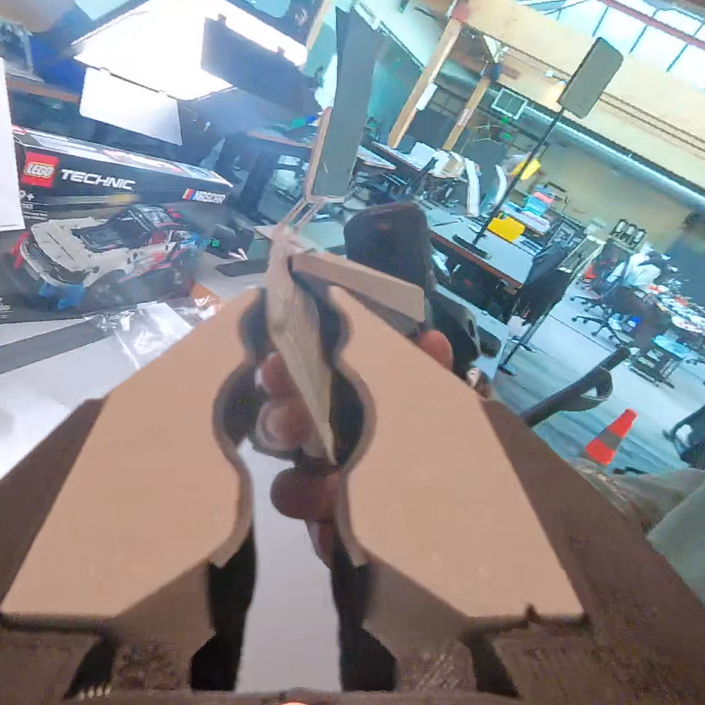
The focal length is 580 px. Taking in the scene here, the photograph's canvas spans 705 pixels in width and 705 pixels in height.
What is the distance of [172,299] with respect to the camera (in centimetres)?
100.9

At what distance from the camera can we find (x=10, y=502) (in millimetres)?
73

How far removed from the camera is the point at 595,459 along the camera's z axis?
7.855 feet

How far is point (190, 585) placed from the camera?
6.6 centimetres

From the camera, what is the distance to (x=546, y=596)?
6.9 centimetres

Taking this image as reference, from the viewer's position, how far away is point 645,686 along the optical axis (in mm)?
62

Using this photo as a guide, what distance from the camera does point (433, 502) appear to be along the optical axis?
0.079 m

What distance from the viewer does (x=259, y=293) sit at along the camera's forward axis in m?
0.125

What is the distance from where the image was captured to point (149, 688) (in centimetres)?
5.5
